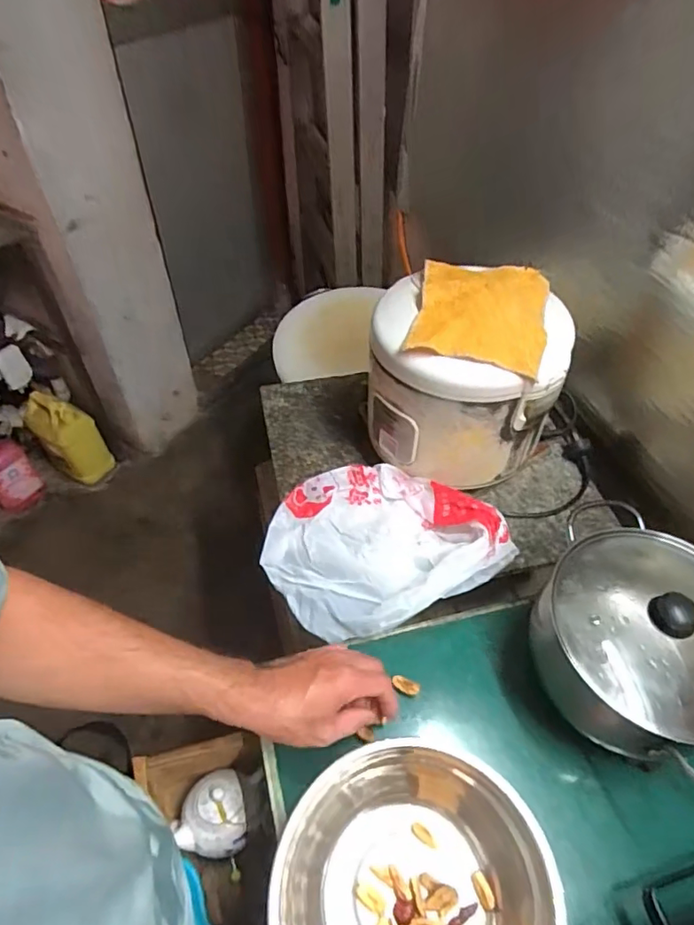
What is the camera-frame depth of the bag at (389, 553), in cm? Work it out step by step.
Edges: (291, 613), (496, 509)
Physical size parallel to the image plane ≈ 30.4 cm
Apparent size = √((496 − 291)² + (613 − 509)²) = 230 px
Focal length ≈ 540 px
Depth = focal length × physical size / apparent size = 540 × 30.4 / 230 = 71.4 cm
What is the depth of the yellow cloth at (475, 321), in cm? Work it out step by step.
Edges: (418, 307), (546, 338)
Physical size parallel to the image plane ≈ 16.1 cm
Apparent size = √((546 − 418)² + (338 − 307)²) = 132 px
Depth = focal length × physical size / apparent size = 540 × 16.1 / 132 = 65.9 cm
